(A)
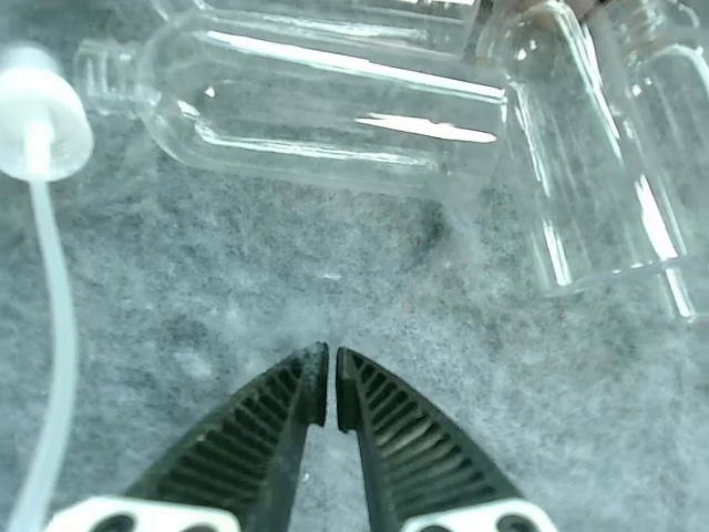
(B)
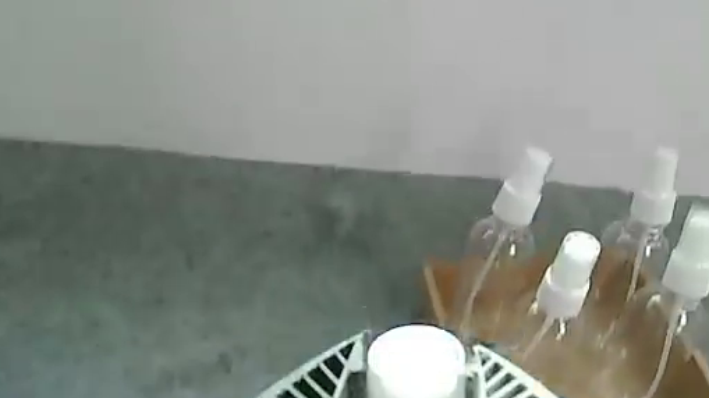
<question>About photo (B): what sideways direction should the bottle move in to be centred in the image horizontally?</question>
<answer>left</answer>
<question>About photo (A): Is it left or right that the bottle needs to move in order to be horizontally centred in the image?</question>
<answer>right</answer>
